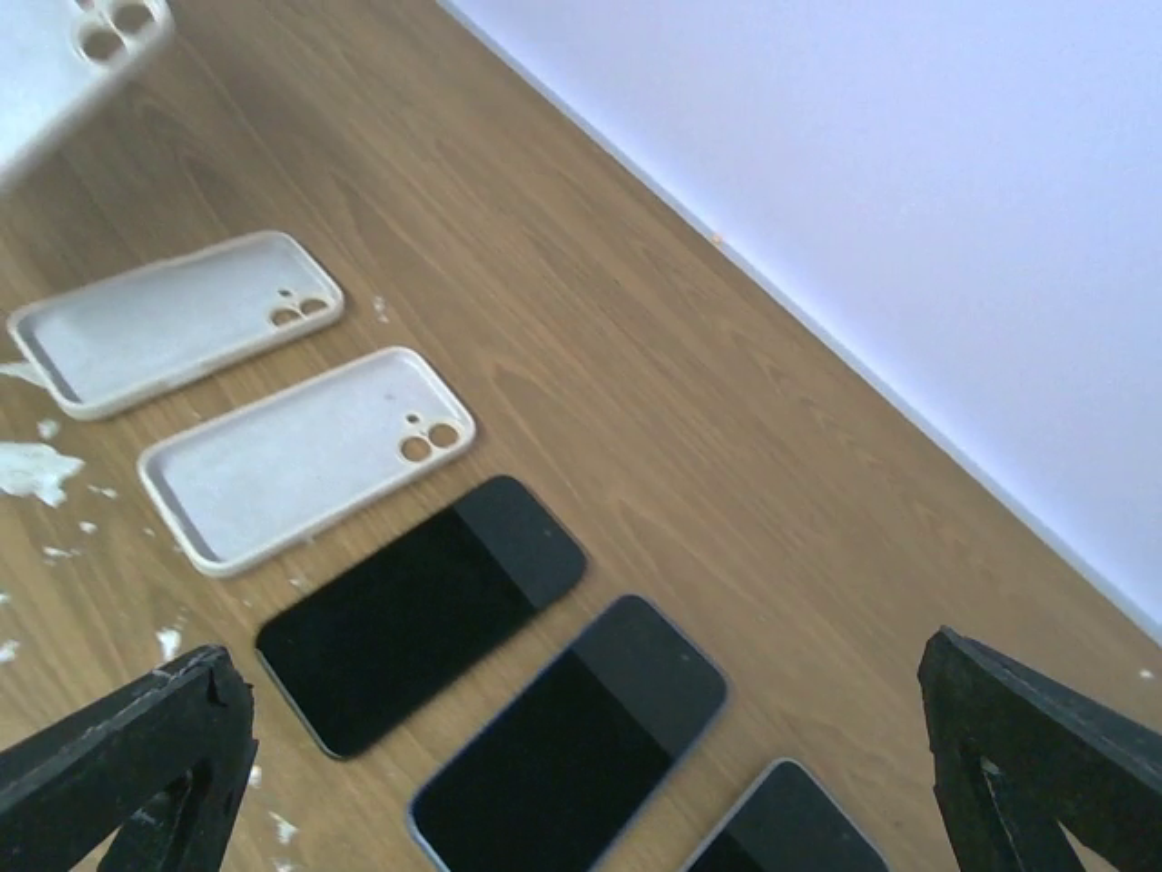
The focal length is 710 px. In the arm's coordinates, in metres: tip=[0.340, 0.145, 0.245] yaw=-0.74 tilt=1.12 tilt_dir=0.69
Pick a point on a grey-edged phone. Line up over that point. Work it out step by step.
Grey-edged phone: at (365, 649)
Going straight down, the gripper lands at: (430, 868)
Error right in the image ≈ -0.039 m
Error up in the image ≈ 0.081 m
Image right, in the arm's axes = (cos(yaw), sin(yaw)) = (cos(-0.74), sin(-0.74)) = (0.738, -0.674)
Image up, in the arm's axes = (-sin(yaw), cos(yaw)) = (0.674, 0.738)
Move = error right × image right + error up × image up = -0.039 × (0.738, -0.674) + 0.081 × (0.674, 0.738) = (0.026, 0.086) m
Target = tip + move = (0.340, 0.145) + (0.026, 0.086) = (0.366, 0.231) m
Distance to move = √(0.026² + 0.086²) = 0.090 m
Already lined up (within 0.02 m)? 0.090 ≥ 0.02, so no
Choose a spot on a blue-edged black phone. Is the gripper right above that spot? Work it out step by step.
Blue-edged black phone: at (785, 827)
Going straight down, the gripper lands at: (430, 868)
Error right in the image ≈ 0.152 m
Error up in the image ≈ 0.018 m
Image right, in the arm's axes = (cos(yaw), sin(yaw)) = (cos(-0.74), sin(-0.74)) = (0.738, -0.674)
Image up, in the arm's axes = (-sin(yaw), cos(yaw)) = (0.674, 0.738)
Move = error right × image right + error up × image up = 0.152 × (0.738, -0.674) + 0.018 × (0.674, 0.738) = (0.124, -0.089) m
Target = tip + move = (0.340, 0.145) + (0.124, -0.089) = (0.464, 0.056) m
Distance to move = √(0.124² + (-0.089)²) = 0.153 m
Lined up (within 0.02 m)? 0.153 ≥ 0.02, so no
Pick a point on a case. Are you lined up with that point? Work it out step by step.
Case: at (244, 485)
Going straight down, the gripper lands at: (430, 868)
Error right in the image ≈ -0.108 m
Error up in the image ≈ 0.155 m
Image right, in the arm's axes = (cos(yaw), sin(yaw)) = (cos(-0.74), sin(-0.74)) = (0.738, -0.674)
Image up, in the arm's axes = (-sin(yaw), cos(yaw)) = (0.674, 0.738)
Move = error right × image right + error up × image up = -0.108 × (0.738, -0.674) + 0.155 × (0.674, 0.738) = (0.025, 0.187) m
Target = tip + move = (0.340, 0.145) + (0.025, 0.187) = (0.365, 0.332) m
Distance to move = √(0.025² + 0.187²) = 0.189 m
Lined up (within 0.02 m)? 0.189 ≥ 0.02, so no
